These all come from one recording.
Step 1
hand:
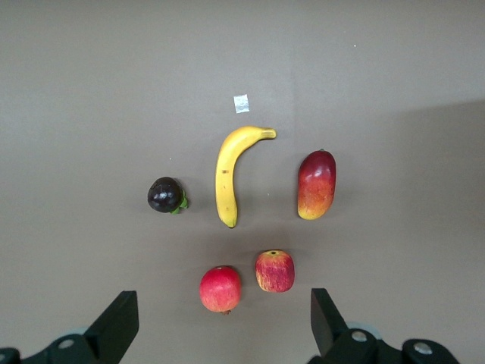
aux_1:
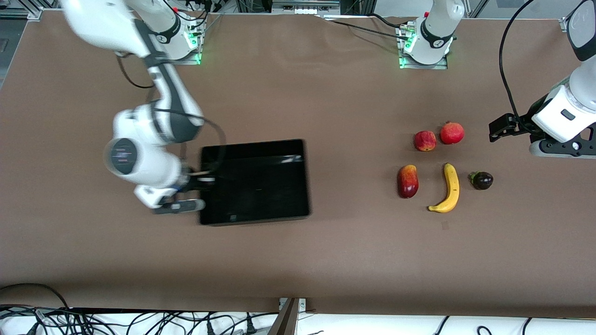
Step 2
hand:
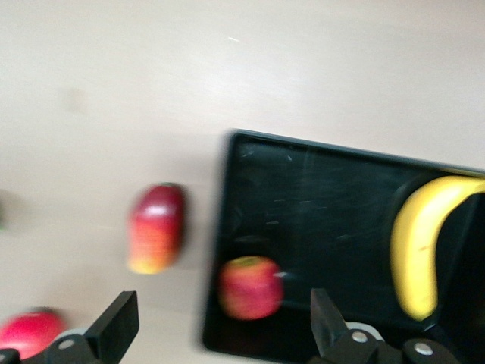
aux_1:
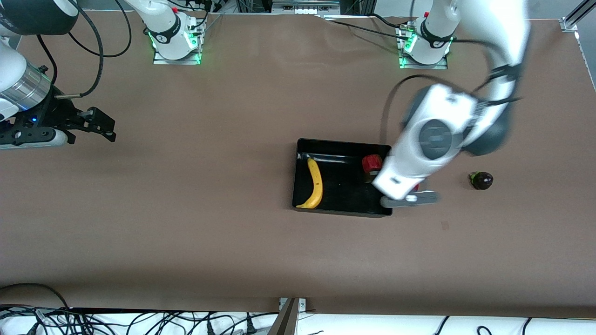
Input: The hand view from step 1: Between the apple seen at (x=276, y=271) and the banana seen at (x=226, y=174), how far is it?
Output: 18.8 cm
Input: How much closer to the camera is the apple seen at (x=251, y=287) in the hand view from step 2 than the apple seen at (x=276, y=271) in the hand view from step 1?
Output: 14.9 cm
